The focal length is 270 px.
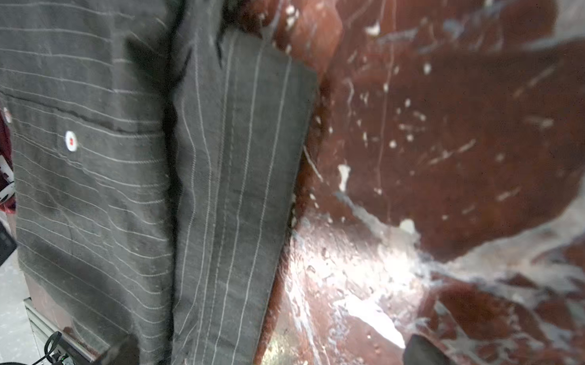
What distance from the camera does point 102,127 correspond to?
0.414 ft

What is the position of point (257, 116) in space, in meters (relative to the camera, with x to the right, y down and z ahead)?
(-0.014, -0.024, 0.106)

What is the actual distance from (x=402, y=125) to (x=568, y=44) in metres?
0.041

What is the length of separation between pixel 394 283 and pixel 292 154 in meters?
0.063

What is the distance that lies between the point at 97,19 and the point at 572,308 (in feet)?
0.682

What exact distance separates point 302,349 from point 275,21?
0.485 ft

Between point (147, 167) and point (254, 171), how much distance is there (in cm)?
5.6

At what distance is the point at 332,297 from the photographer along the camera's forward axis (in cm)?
12.3

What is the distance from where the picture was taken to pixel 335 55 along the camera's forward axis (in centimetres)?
10.4

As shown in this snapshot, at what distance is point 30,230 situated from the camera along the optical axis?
0.212 meters

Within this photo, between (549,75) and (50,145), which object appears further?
(50,145)

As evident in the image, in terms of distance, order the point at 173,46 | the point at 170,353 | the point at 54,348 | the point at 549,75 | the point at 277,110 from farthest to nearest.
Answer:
the point at 54,348, the point at 170,353, the point at 173,46, the point at 277,110, the point at 549,75

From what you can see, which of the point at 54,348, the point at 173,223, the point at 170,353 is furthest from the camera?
the point at 54,348

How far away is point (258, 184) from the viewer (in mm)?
115

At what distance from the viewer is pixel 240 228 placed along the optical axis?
0.123m

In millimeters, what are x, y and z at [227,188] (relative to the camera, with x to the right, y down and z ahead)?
(-30, 3, 118)

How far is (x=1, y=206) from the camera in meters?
0.336

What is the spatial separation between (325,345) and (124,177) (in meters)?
0.127

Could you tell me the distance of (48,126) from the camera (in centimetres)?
15.9

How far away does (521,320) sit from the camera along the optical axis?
3.50 inches

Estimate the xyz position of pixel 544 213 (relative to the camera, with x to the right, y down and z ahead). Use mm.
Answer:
(71, 9, 82)
